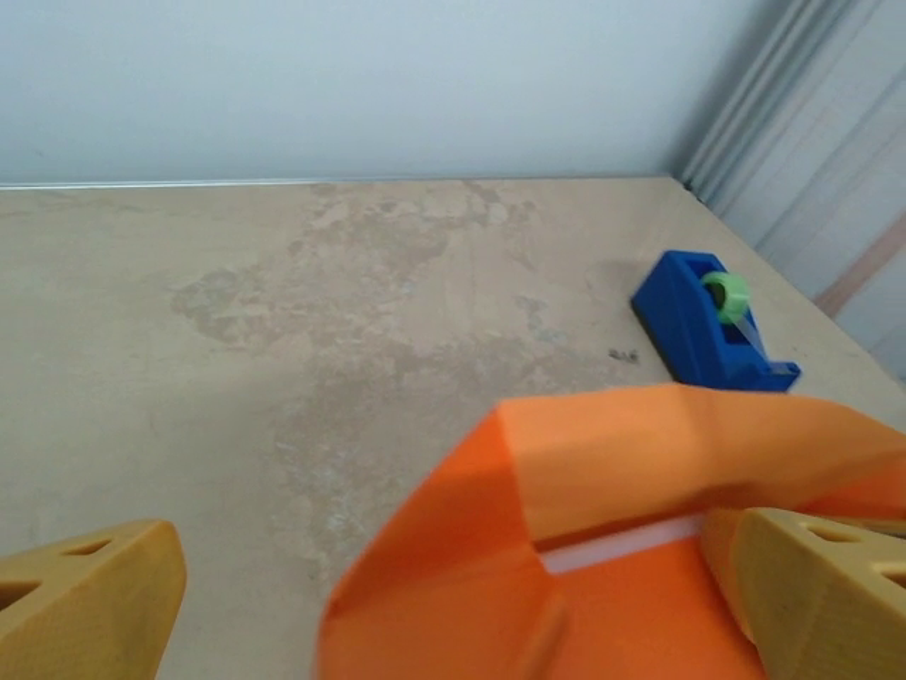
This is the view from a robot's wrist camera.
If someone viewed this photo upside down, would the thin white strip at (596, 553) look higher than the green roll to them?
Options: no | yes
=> yes
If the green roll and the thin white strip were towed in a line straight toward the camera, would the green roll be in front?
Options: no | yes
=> no
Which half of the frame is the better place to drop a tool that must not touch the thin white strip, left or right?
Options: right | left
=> left
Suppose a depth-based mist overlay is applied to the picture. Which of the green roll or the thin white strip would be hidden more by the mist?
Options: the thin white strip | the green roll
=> the green roll
